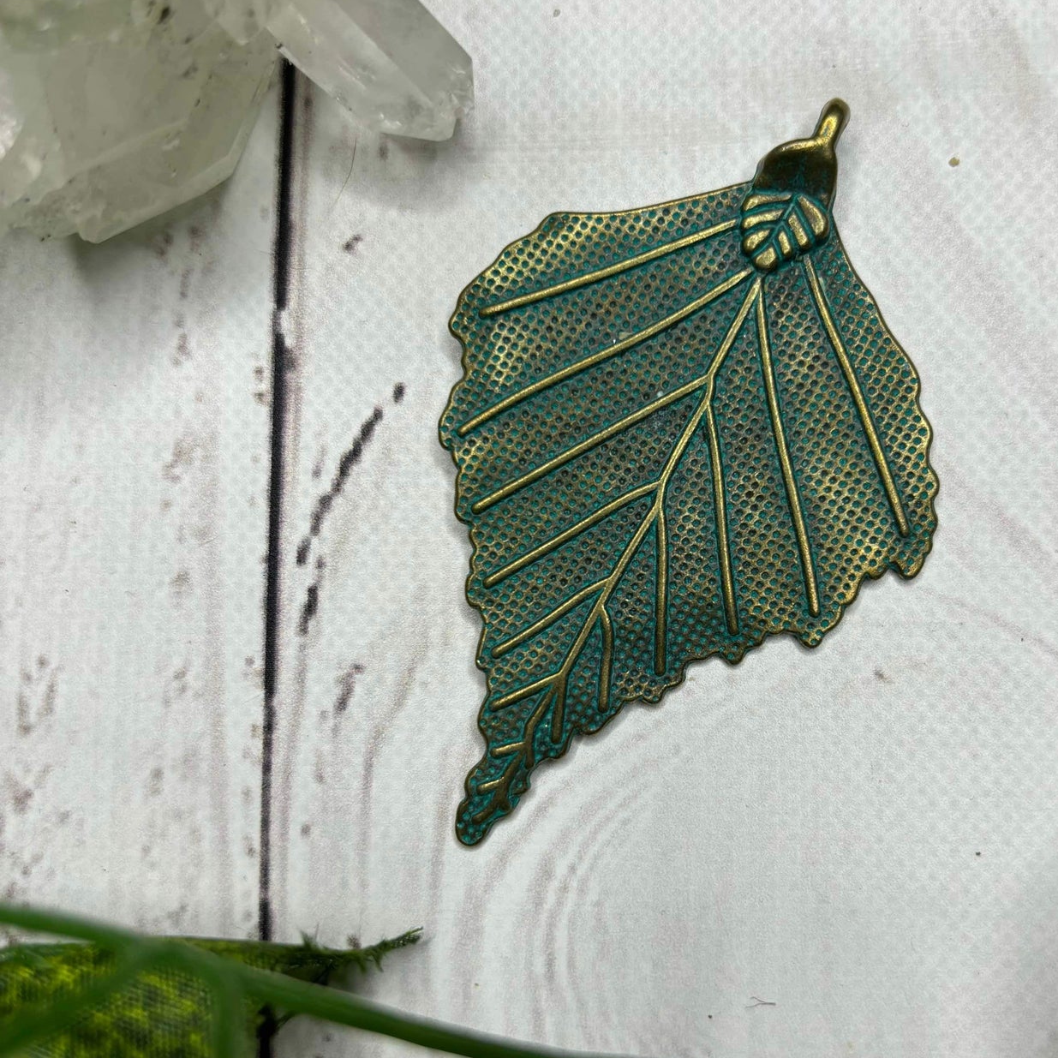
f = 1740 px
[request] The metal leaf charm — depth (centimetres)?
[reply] ~17.3cm
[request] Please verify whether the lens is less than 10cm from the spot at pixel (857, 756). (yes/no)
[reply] no
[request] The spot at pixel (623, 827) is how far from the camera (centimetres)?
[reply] ~17.3cm
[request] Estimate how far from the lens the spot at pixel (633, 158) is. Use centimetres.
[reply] ~17.7cm
